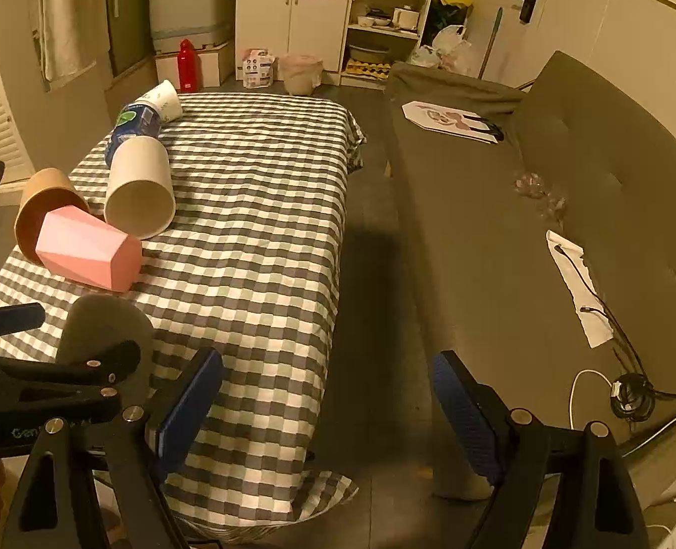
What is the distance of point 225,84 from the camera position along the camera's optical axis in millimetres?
1660

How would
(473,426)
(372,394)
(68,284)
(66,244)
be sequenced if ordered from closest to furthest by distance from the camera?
(473,426), (66,244), (68,284), (372,394)

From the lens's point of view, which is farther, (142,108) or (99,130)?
(99,130)

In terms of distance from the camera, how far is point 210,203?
0.30 m

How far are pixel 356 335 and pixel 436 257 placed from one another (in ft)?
1.15

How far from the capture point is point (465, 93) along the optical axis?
3.183 feet

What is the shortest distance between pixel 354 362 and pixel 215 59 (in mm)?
1918

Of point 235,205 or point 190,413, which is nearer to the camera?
point 190,413

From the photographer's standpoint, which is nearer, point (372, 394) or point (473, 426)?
point (473, 426)

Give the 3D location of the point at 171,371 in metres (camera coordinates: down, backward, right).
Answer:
(0.072, -0.192, -0.120)

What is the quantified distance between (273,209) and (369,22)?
2000 millimetres

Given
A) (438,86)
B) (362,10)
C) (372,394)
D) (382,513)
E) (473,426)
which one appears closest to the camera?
(473,426)

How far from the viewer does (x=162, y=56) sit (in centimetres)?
139.4

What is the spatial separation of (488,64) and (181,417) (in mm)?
1952

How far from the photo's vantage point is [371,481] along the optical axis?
2.014ft

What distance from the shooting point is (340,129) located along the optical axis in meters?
0.42

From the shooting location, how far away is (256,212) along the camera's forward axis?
29.3 cm

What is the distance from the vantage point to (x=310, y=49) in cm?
156.2

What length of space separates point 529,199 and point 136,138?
91.8cm

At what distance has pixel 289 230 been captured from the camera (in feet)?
0.94

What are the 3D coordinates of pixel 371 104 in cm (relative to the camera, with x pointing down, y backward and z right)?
(-102.9, -166.6, 21.0)

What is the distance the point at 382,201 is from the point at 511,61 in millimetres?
1054

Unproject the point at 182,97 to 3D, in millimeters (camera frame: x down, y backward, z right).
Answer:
(-334, -457, -292)
